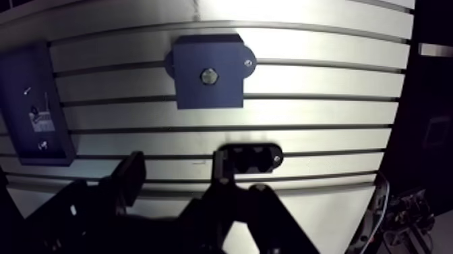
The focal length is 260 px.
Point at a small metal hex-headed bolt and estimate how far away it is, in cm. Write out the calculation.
Position in the image: (209, 75)
Edges: (201, 76), (218, 76)
Apparent span = 218 - 201 = 17 px
True span ≈ 1.8 cm
Depth = focal length * true span / apparent span = 260 * 1.8 / 17 = 27.5 cm
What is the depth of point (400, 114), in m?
1.425
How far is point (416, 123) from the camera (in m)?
1.471
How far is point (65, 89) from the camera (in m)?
0.341
